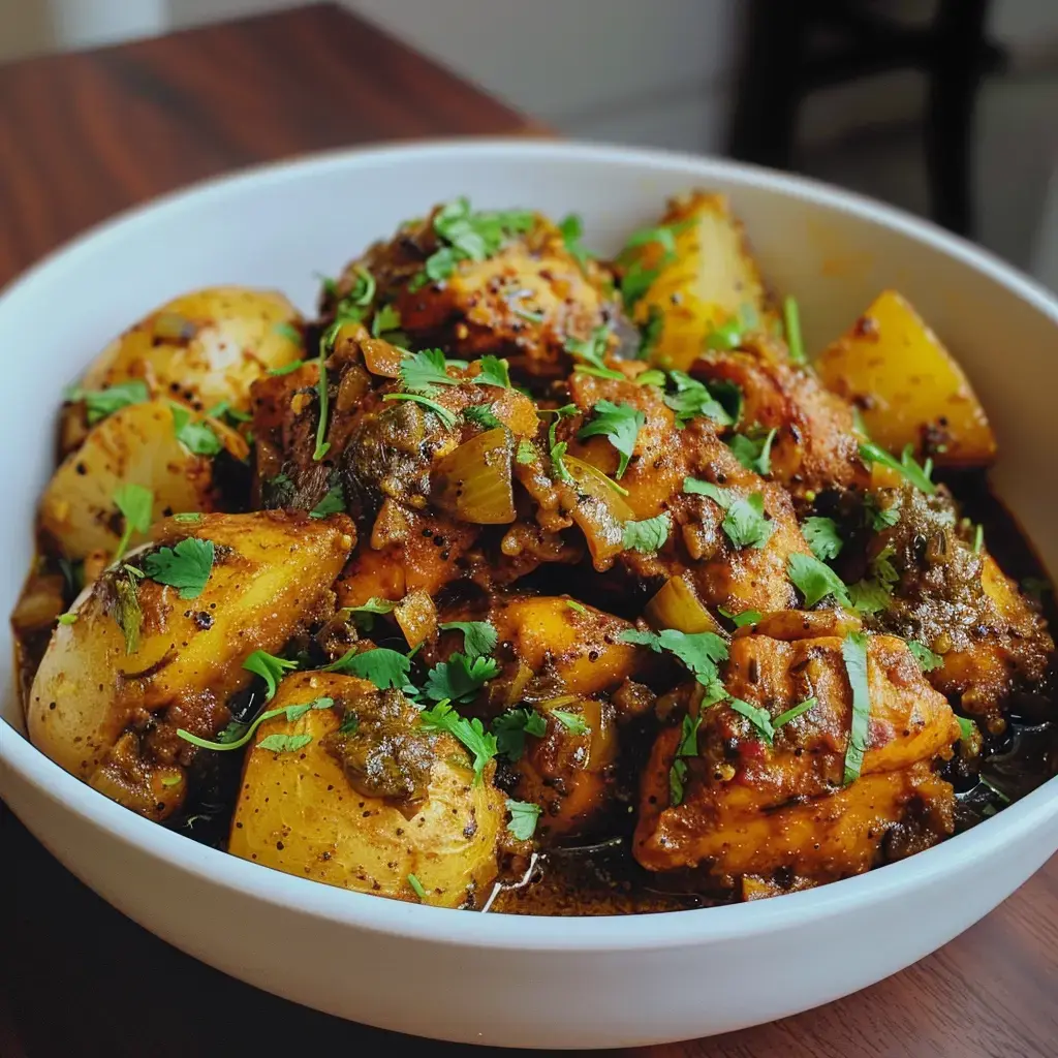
Query: Depth reading at the fresh cilantro leaf at (x=860, y=703), in centimeters? Format: JSON
Result: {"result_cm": 32.5}
Query: camera to the chicken piece at (x=802, y=768) distance pls
[centimeters] Format: JSON
Result: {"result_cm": 32.4}
Query: Please check if the chicken piece at (x=802, y=768)'s width goes beyond 6 cm. Format: JSON
Result: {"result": false}
Query: Estimate depth: the chopped coriander garnish at (x=248, y=730). [centimeters] Format: JSON
Result: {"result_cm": 34.3}
Query: What's the span of the potato chunk at (x=177, y=652) along its longest direction, in centimeters? Format: JSON
Result: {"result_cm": 7.0}
